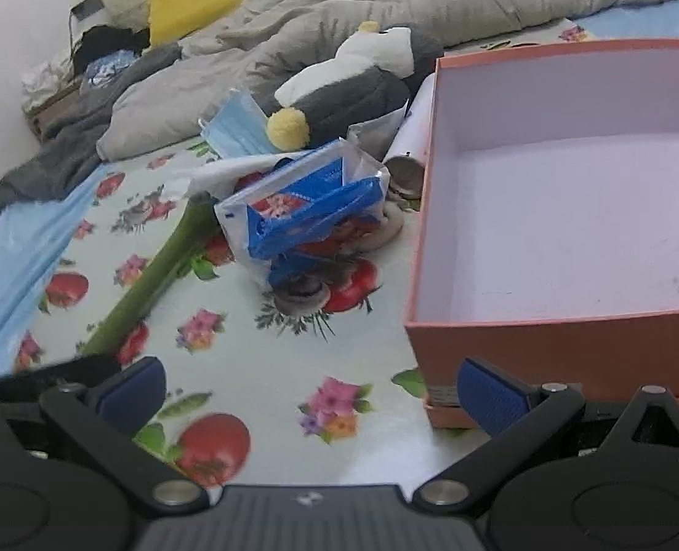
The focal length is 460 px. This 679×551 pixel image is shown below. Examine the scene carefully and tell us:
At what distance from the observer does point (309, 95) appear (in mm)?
493

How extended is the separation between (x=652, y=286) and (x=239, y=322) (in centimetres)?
37.4

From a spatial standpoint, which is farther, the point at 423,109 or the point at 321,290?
the point at 423,109

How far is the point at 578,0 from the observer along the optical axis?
0.649m

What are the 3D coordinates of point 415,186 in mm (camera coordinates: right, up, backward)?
(80, 94, -471)

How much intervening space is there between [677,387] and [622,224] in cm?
19.7

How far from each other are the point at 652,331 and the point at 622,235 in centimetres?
20.4

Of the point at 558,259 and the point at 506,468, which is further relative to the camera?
the point at 558,259

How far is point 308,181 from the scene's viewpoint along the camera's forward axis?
414mm

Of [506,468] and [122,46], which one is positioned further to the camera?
[122,46]

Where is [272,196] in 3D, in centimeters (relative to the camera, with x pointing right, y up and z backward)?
(-6.2, 7.3, -41.7)

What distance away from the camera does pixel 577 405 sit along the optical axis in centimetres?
8.7

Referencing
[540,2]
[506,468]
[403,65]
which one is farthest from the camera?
[540,2]

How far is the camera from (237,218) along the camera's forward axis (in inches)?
15.90

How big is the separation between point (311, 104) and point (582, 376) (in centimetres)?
39.6

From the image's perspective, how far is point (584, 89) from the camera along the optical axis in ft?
1.335

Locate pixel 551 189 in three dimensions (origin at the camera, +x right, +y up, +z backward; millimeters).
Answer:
(213, 83, -417)

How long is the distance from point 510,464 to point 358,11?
793 millimetres

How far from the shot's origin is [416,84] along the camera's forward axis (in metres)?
0.565

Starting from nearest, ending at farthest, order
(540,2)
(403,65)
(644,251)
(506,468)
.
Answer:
1. (506,468)
2. (644,251)
3. (403,65)
4. (540,2)

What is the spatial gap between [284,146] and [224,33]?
59.1 centimetres

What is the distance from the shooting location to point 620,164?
1.330 feet

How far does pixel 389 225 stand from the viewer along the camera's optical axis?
0.452 meters
